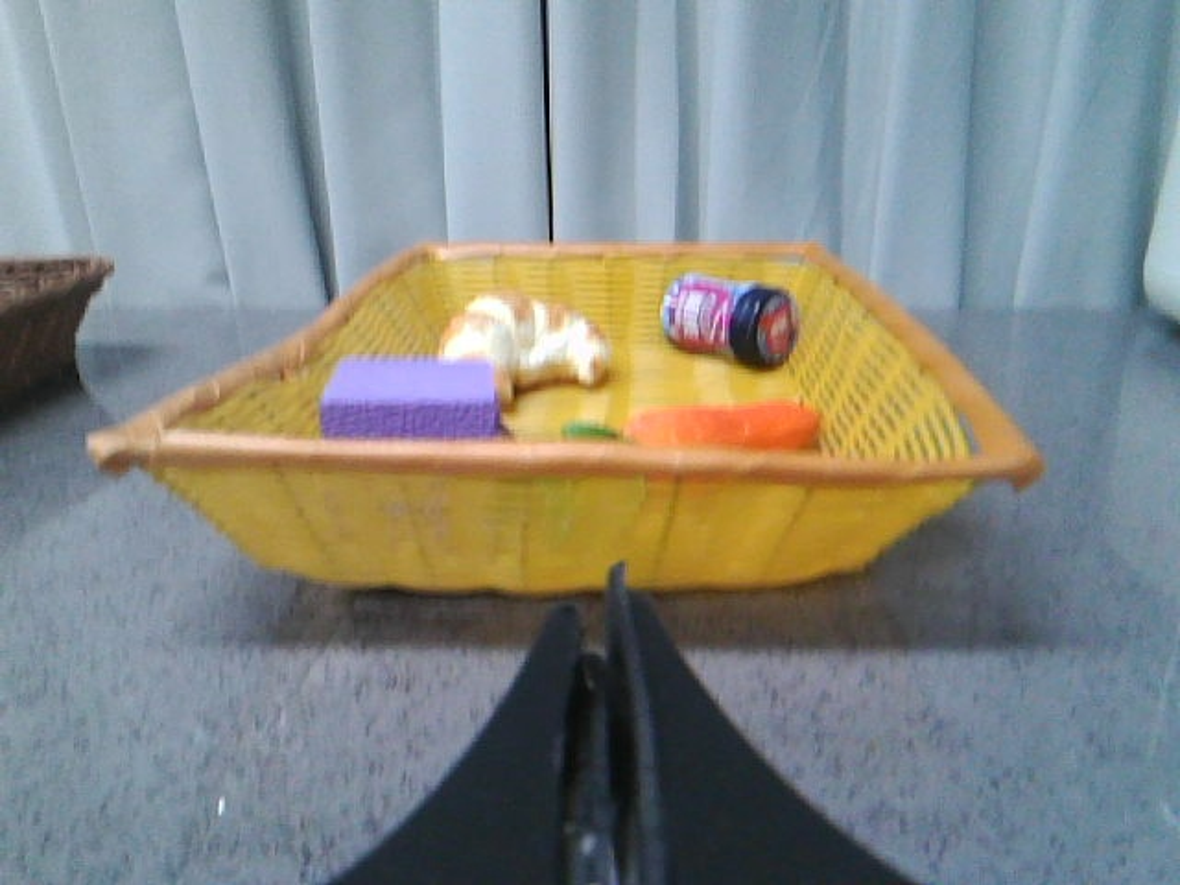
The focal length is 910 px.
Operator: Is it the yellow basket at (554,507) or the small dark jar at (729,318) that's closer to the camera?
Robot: the yellow basket
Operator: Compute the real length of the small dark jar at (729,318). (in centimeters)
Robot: 8.8 centimeters
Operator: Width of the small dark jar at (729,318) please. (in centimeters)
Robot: 4.5 centimeters
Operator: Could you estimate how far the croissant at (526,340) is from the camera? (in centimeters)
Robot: 52.6 centimeters
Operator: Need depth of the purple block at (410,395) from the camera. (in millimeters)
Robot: 322 millimeters
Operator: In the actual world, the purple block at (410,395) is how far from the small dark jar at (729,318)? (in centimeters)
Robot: 27.7 centimeters
